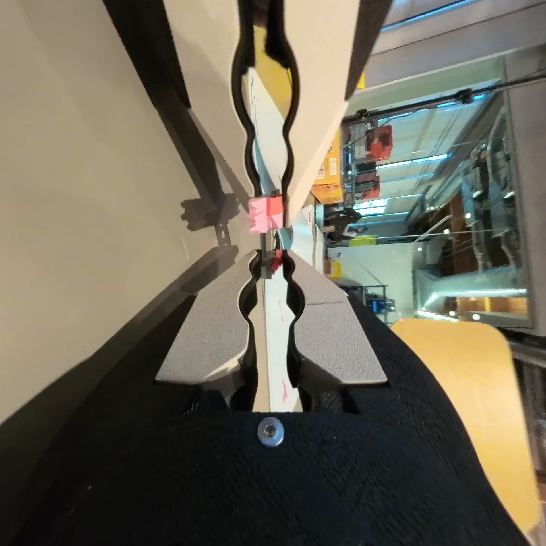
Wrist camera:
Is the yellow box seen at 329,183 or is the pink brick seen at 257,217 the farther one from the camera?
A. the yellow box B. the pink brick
A
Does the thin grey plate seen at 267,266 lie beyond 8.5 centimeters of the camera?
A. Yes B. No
A
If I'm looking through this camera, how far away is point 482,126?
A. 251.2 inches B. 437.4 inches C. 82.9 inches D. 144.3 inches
D
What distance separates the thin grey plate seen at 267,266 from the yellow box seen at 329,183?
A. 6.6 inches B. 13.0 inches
B
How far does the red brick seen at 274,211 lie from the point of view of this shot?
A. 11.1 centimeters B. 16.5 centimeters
A
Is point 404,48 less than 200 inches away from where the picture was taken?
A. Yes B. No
A
